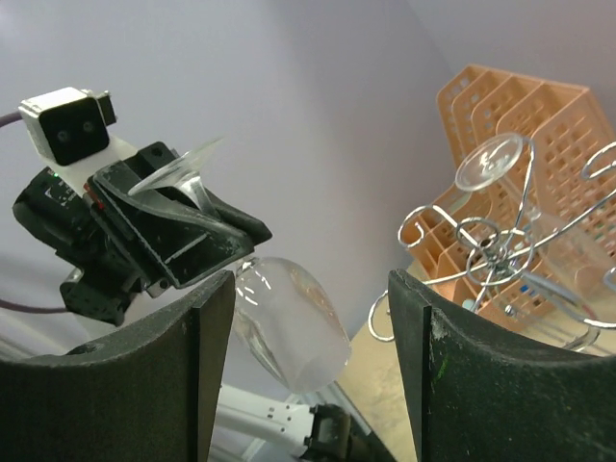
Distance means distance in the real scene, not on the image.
how far is it the point at (382, 223) to the point at (33, 109)
Tell me briefly.
Around 750 mm, point to point.
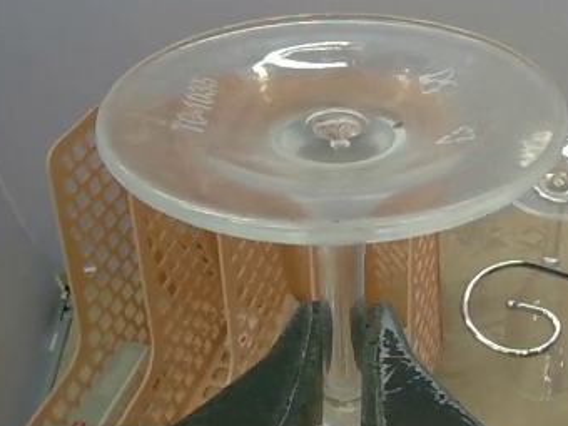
how far is it the point at (127, 65) to the point at (448, 375)
Tell me briefly.
Around 471 mm, point to point.
